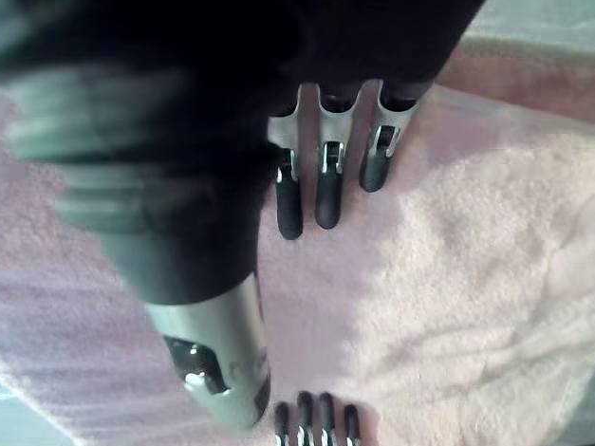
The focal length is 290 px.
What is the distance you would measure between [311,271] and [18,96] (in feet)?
0.46

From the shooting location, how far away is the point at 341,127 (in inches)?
4.63

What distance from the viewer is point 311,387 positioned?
221 mm

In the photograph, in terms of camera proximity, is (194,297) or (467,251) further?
(467,251)

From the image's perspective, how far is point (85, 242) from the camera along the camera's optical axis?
0.13 m

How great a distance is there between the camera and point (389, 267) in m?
0.16

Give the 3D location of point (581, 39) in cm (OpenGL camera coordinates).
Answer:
(13.6, 8.8, -13.8)

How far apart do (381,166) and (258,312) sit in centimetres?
9.2

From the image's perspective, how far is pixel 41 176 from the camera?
128 millimetres

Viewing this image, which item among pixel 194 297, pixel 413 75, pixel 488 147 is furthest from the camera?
pixel 488 147

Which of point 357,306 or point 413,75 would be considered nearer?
point 413,75

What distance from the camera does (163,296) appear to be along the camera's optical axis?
0.187 feet

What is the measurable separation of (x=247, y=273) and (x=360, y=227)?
0.10m

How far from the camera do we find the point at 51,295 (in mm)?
143

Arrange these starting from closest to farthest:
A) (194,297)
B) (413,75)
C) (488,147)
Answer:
(194,297) < (413,75) < (488,147)

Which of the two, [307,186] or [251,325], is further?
[307,186]

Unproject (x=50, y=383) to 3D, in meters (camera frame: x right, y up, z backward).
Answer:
(-0.147, -0.096, -0.160)

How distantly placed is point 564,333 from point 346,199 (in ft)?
0.59

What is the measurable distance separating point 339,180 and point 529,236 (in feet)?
0.37

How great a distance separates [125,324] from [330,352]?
13.2cm

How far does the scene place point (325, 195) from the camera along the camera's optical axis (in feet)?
0.45

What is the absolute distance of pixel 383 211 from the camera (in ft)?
0.49

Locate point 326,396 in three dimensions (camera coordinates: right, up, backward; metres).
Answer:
(0.023, -0.137, -0.221)
